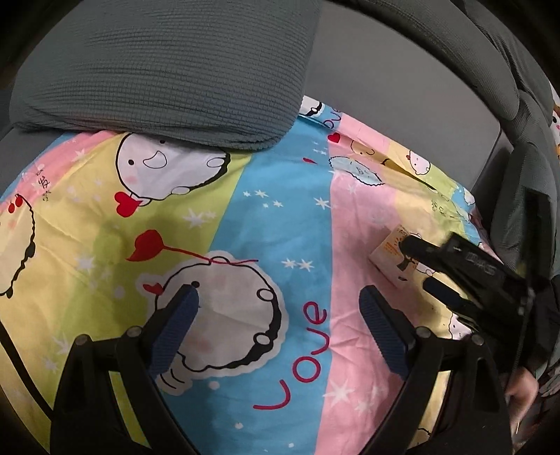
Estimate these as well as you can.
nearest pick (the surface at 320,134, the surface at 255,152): The surface at 255,152
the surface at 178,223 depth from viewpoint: 191 millimeters
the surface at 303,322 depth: 164 millimeters
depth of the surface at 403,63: 299 millimeters
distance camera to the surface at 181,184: 228 millimeters
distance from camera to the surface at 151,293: 142 millimeters
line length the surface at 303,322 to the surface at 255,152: 228 millimeters
